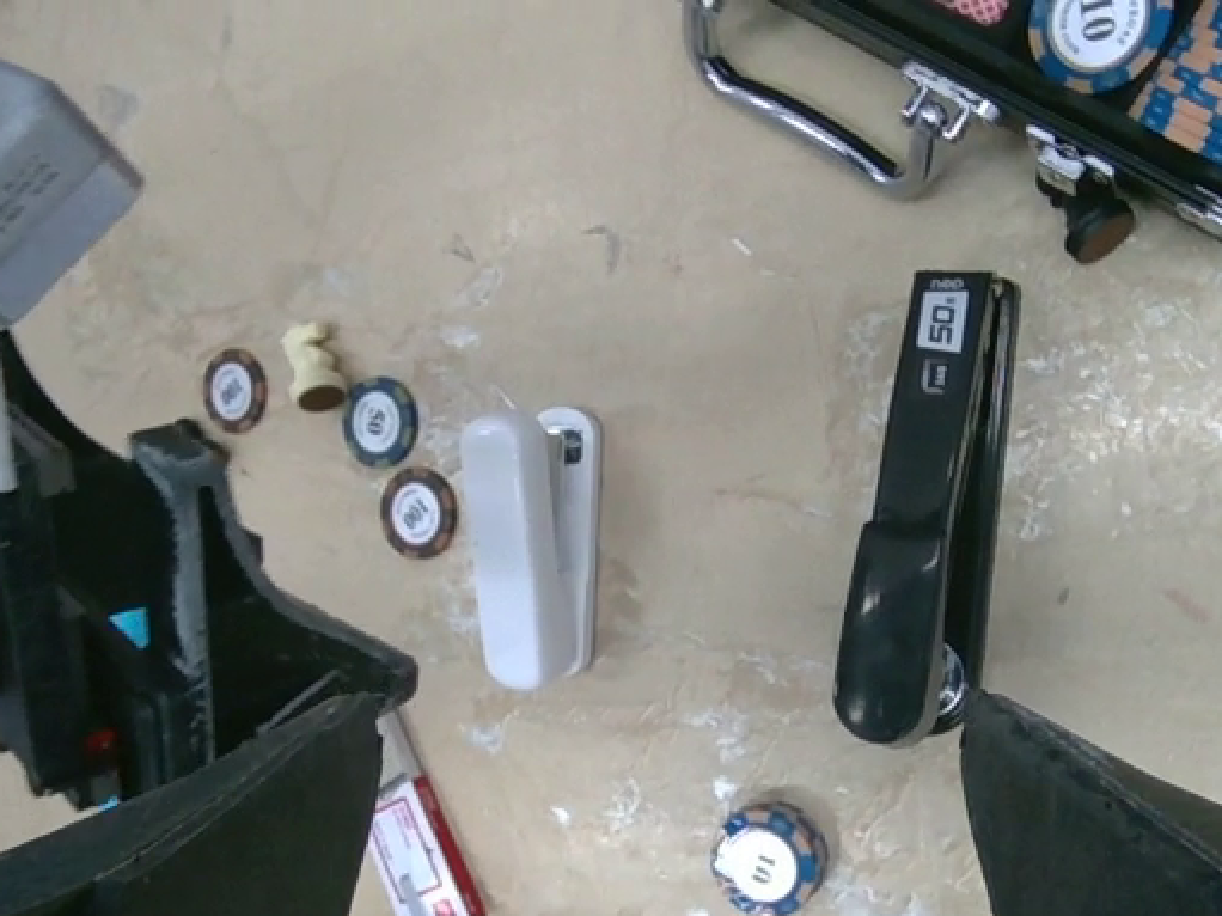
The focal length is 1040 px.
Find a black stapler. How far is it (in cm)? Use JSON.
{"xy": [919, 539], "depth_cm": 30.0}
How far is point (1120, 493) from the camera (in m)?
0.329
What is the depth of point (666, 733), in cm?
40.9
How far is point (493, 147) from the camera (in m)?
0.418
